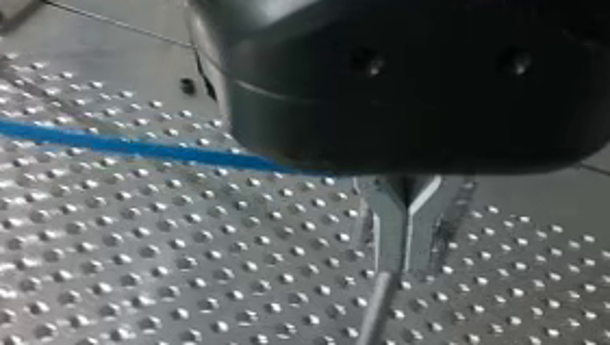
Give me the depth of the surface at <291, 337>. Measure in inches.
It's roughly 12.3 in from the lens.
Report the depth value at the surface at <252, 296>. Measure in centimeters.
The camera is 32.9 cm from the surface at <252, 296>.
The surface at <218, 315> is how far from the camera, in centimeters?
Depth: 31.8 cm.
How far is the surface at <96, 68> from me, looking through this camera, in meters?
I'd estimate 0.450 m.
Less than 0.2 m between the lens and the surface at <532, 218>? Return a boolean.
False
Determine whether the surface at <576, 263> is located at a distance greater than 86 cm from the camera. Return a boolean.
False
